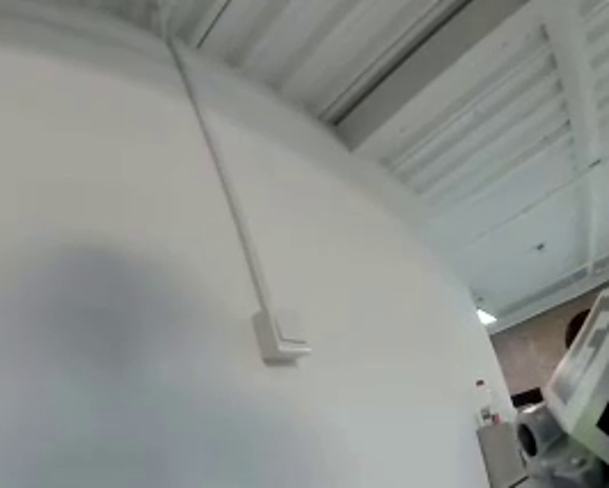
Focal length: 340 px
Please determine how far apart point [367, 230] and point [298, 200] are.
A. 37 centimetres
B. 11 centimetres
C. 24 centimetres
D. 16 centimetres
A

What's the depth to point [97, 395]?
A. 61 centimetres
B. 31 centimetres
C. 121 centimetres
D. 15 centimetres
B

In terms of depth, which comes first from the camera: point [367, 230] or point [287, 168]?
A. point [287, 168]
B. point [367, 230]
A

Which is nearer to us in this shot, point [477, 262] or point [298, 200]?
A. point [298, 200]
B. point [477, 262]
A

